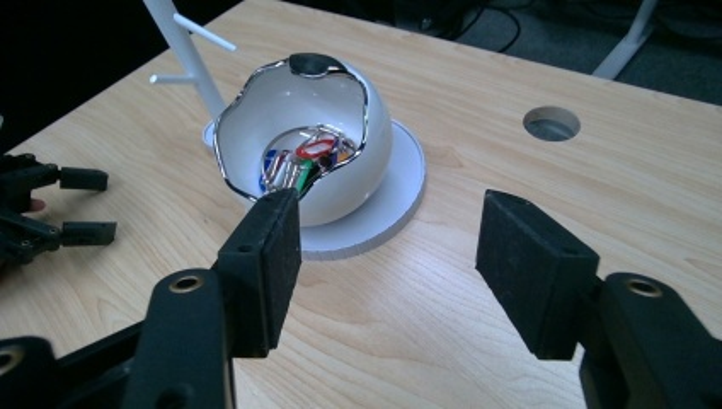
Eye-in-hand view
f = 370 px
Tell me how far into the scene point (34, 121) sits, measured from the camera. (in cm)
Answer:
About 71.0 cm.
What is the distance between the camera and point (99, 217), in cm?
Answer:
About 37.6 cm.
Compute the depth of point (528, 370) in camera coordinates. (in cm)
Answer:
About 23.0 cm.
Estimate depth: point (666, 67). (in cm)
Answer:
About 129.9 cm.
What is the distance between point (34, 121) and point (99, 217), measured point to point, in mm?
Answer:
About 522 mm.
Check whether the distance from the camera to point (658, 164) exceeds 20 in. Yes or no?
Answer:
No.
